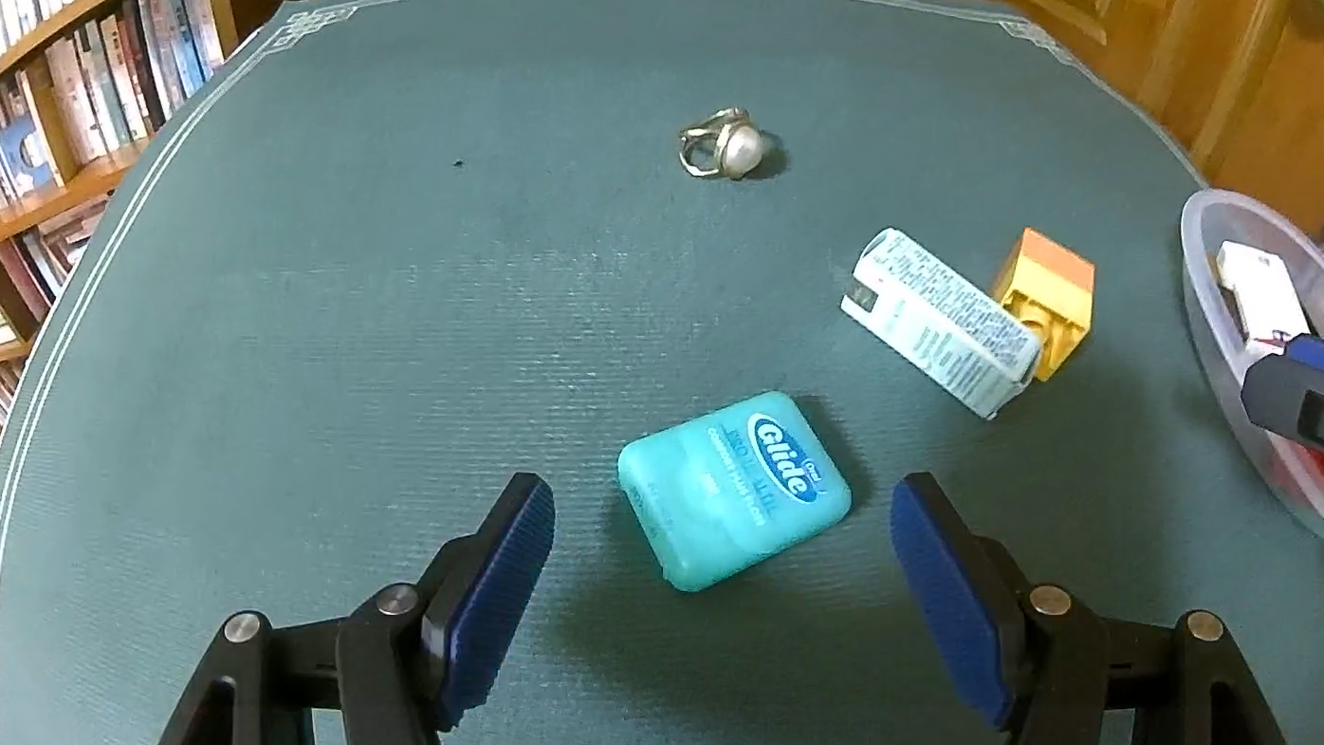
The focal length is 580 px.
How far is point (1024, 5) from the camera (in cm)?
52.9
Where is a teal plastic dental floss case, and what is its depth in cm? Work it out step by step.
Position in the image: (740, 482)
Opposite edges: (700, 416), (768, 556)
Size in pixels = √((768 − 700)² + (556 − 416)²) = 156 px
Real size ≈ 3.8 cm
Distance = focal length × real size / size in pixels = 580 × 3.8 / 156 = 14.1 cm
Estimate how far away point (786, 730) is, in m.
0.11
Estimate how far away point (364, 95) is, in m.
0.26
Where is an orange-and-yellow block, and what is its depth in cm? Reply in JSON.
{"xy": [1046, 285], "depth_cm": 17.4}
